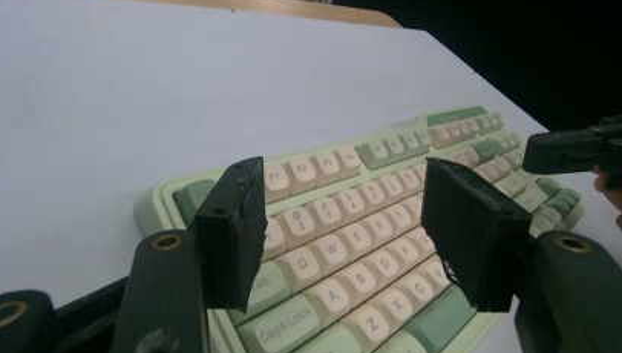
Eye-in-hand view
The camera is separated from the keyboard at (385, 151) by 23 centimeters.
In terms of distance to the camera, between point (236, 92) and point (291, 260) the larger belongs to point (236, 92).
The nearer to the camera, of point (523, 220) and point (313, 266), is point (523, 220).
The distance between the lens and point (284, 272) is 15 centimeters.
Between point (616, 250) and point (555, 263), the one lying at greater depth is point (616, 250).
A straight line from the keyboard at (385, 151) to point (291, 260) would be 11 centimeters long.
